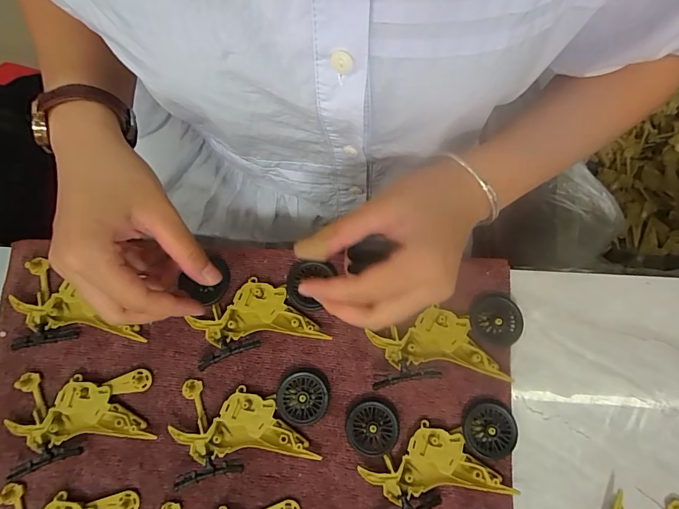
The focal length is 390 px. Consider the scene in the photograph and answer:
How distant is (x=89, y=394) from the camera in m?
0.291

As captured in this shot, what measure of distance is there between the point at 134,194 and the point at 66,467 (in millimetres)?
216

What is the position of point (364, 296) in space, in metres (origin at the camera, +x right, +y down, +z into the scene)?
(0.014, 0.024, 0.221)

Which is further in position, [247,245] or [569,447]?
[247,245]

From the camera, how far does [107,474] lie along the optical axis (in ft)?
0.945

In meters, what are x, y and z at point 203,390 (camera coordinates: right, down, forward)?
(-0.102, 0.102, 0.295)

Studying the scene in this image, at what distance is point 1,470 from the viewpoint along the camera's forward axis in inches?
11.35

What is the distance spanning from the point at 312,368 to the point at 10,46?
1.623 m

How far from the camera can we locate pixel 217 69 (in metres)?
0.195

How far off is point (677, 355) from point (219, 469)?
13.56 inches

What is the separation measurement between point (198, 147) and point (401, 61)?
0.826 ft

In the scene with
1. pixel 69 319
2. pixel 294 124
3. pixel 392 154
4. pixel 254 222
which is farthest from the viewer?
pixel 254 222

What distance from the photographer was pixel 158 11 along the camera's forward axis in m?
0.176

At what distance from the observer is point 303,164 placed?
1.009ft

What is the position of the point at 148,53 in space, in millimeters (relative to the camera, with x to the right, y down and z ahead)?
(-94, -98, 194)

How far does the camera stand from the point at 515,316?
292mm

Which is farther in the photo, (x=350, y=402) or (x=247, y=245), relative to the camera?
(x=247, y=245)

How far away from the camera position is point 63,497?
11.00 inches

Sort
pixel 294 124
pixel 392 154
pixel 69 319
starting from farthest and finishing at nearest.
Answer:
pixel 69 319, pixel 392 154, pixel 294 124

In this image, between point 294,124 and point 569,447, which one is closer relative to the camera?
point 294,124

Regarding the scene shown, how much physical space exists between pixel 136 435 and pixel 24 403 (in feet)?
0.305

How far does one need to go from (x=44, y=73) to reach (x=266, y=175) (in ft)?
0.525

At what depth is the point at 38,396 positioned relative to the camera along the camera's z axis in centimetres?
29.6
